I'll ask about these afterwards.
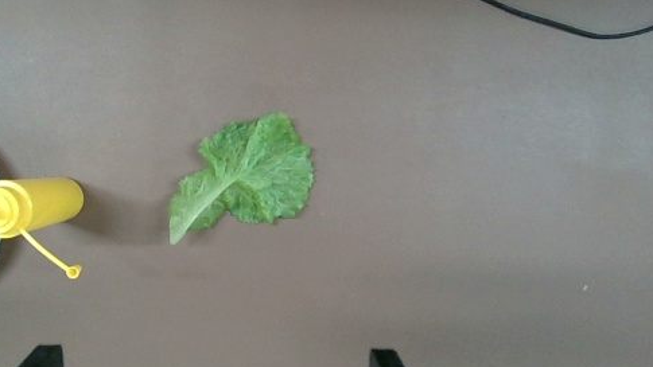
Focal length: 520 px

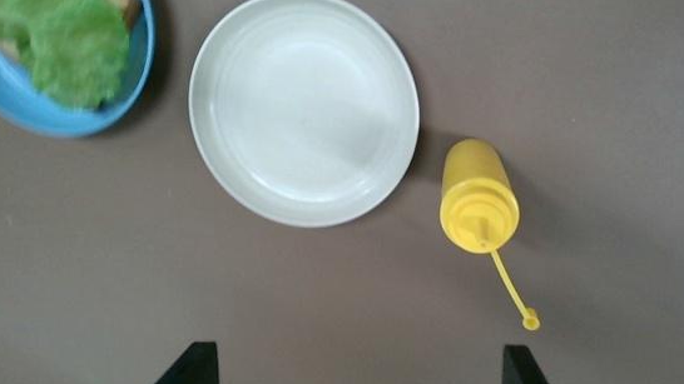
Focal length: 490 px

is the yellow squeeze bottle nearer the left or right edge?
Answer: Right
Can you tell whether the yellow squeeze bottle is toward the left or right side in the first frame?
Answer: Left
